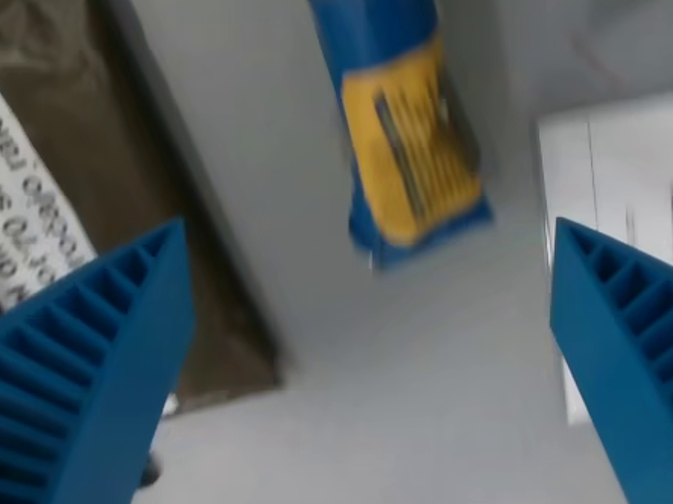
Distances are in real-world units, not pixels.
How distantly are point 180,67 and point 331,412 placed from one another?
125 millimetres

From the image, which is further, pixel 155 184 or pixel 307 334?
pixel 307 334

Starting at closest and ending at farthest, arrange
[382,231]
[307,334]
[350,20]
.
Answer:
[350,20], [382,231], [307,334]

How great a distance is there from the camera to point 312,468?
323 millimetres

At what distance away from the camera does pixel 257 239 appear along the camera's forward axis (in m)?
0.29

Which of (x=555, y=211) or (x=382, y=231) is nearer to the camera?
(x=382, y=231)

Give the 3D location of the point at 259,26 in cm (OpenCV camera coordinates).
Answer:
(-2.2, -6.4, 25.9)

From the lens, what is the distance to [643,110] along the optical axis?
0.865ft

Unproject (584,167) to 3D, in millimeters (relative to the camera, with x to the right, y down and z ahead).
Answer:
(74, -25, 272)

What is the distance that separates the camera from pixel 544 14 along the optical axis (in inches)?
9.99

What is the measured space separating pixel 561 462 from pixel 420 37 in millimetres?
165

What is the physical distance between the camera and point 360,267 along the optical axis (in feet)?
0.95

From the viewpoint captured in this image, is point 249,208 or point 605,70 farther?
point 249,208

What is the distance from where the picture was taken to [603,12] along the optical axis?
25.3cm

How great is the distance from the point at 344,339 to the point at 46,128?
4.41 inches

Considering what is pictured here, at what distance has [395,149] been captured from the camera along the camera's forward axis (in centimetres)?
24.0

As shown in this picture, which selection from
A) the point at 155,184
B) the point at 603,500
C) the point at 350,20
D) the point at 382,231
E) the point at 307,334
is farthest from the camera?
the point at 603,500

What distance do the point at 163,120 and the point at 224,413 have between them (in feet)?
0.34

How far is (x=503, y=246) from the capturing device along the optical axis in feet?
0.93

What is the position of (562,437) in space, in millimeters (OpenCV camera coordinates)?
(77, 63, 313)

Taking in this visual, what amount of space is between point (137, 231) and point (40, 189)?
0.100 ft

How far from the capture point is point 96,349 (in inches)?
4.70

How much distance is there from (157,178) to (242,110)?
32 mm
